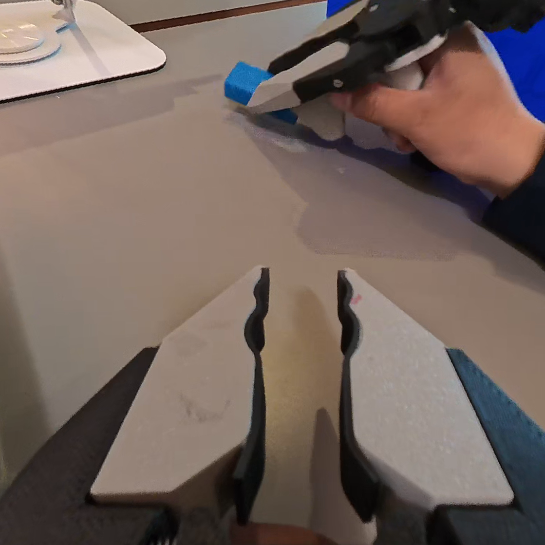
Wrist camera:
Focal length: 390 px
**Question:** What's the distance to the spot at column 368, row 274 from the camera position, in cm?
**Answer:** 23.9 centimeters

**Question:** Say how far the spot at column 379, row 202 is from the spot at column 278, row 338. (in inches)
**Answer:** 5.6 inches

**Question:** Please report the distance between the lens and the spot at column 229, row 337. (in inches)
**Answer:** 3.9 inches

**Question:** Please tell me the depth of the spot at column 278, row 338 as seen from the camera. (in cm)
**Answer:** 20.2 centimeters

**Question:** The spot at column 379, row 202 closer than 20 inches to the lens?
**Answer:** yep

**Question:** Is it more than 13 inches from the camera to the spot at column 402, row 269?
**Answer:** nope

